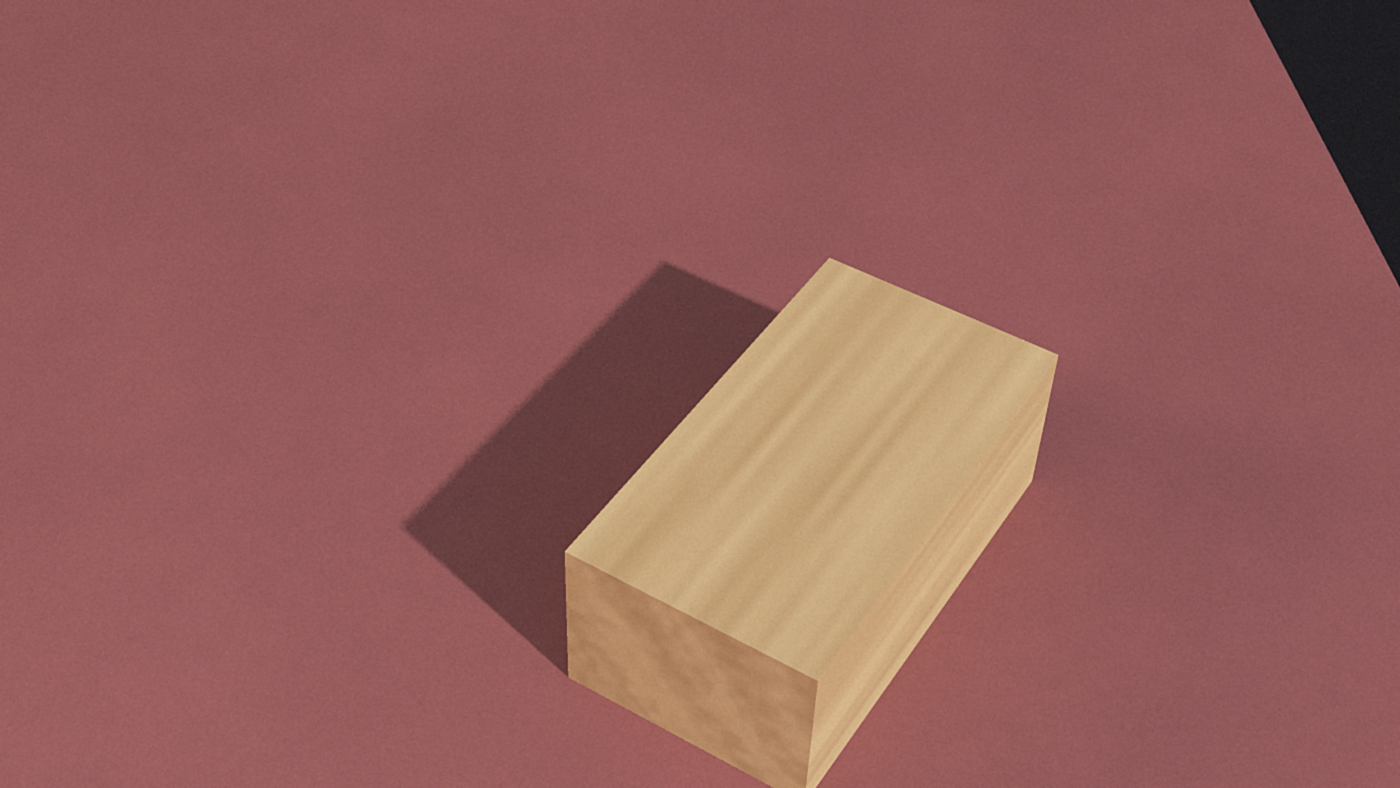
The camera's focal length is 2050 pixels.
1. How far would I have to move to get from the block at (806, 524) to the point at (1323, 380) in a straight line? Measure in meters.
0.101 meters
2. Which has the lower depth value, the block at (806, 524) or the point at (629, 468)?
The block at (806, 524)
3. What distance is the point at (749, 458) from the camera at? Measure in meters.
0.261 meters
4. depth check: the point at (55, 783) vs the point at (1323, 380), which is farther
The point at (1323, 380)
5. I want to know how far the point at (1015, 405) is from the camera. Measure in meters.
0.269 meters
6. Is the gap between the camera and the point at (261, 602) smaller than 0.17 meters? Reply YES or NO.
NO
